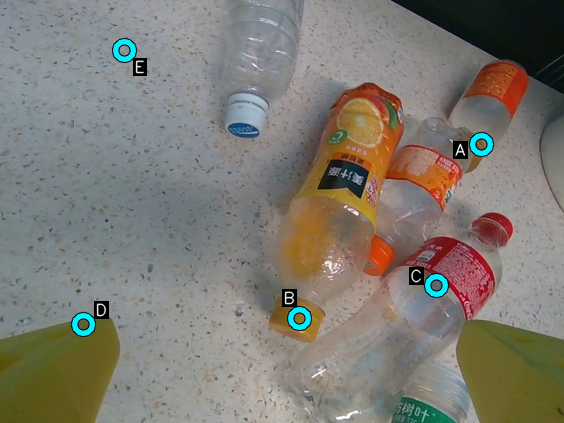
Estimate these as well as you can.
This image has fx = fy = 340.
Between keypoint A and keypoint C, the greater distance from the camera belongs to keypoint A.
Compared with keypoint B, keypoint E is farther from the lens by 3 inches.
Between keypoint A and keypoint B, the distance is 10 inches.
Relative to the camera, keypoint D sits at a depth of 3 inches.
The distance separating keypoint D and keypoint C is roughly 8 inches.
